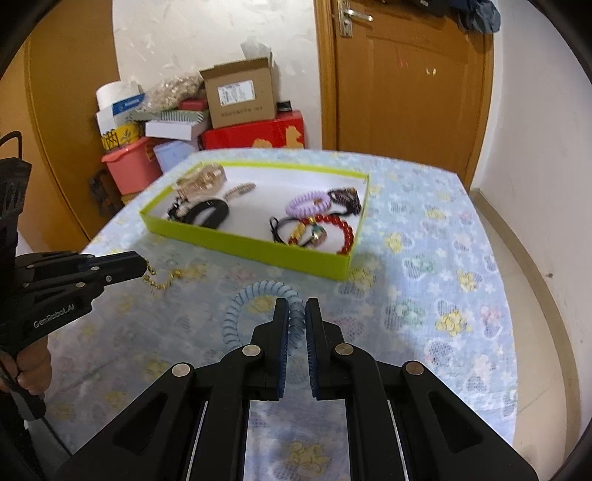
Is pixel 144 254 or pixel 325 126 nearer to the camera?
pixel 144 254

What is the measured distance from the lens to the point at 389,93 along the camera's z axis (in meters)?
0.739

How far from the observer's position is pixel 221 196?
31.8cm

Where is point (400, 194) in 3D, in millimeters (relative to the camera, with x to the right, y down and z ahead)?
(150, -77, 291)

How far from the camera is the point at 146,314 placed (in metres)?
0.182

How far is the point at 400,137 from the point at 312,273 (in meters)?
0.983

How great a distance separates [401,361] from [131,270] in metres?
0.219

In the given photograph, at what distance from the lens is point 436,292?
0.177 meters

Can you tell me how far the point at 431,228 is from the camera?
9.30 inches

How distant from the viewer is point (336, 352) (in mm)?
75

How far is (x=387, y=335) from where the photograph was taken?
157 millimetres

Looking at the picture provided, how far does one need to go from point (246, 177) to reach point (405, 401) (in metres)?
0.344

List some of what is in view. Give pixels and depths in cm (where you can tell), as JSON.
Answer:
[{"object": "pale blue coil hair tie", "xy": [255, 307]}, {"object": "lime-green tray", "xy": [259, 254], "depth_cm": 21.1}]

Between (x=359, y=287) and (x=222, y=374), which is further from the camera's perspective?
(x=359, y=287)

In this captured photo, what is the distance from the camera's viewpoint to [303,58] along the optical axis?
0.680 metres

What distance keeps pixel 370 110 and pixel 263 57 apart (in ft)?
1.630

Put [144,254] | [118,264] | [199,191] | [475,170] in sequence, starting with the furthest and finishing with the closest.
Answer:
[475,170]
[199,191]
[144,254]
[118,264]

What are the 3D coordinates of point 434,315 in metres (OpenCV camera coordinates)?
(0.119, 0.057, 0.161)
